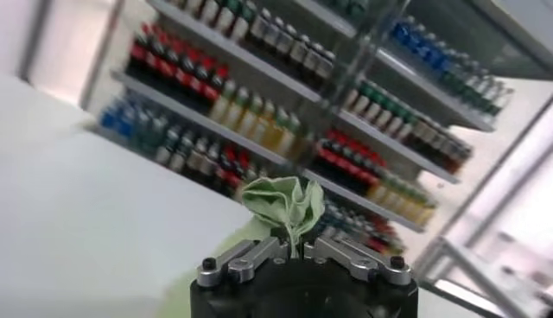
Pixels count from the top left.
<question>Please tell me whether the spot at <439, 110> or the spot at <67, 234> is farther from the camera. Use a full sentence.</question>
<answer>Of the spot at <439, 110> and the spot at <67, 234>, the more remote from the camera is the spot at <439, 110>.</answer>
<question>Is the separation between the spot at <295, 169> and the camera under 2.2 metres? Answer yes or no.</question>
<answer>yes</answer>
<question>Seen from the camera, which is farther off, the spot at <195, 221> or the spot at <336, 197>? Use a full sentence.</question>
<answer>Comparing the spot at <195, 221> with the spot at <336, 197>, the object at greater depth is the spot at <336, 197>.</answer>
